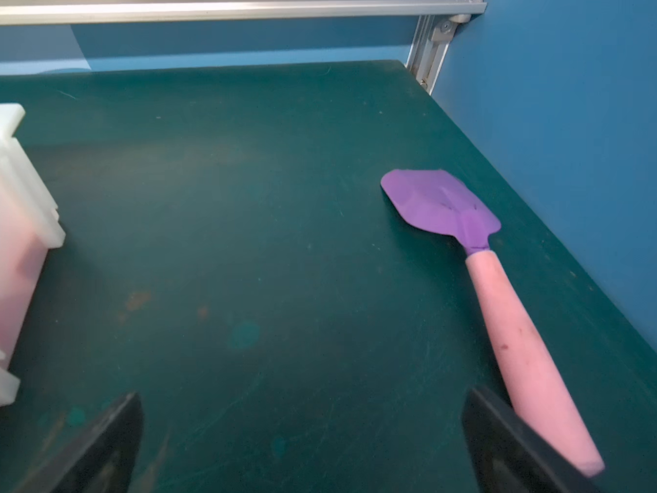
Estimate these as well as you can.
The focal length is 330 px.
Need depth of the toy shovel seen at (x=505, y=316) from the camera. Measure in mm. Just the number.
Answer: 189
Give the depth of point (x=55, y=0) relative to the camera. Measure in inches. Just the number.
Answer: 10
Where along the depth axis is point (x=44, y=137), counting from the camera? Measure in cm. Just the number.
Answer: 26
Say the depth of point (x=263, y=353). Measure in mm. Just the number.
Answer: 183
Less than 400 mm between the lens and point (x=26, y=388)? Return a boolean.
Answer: True
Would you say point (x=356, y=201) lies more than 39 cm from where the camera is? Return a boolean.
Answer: False
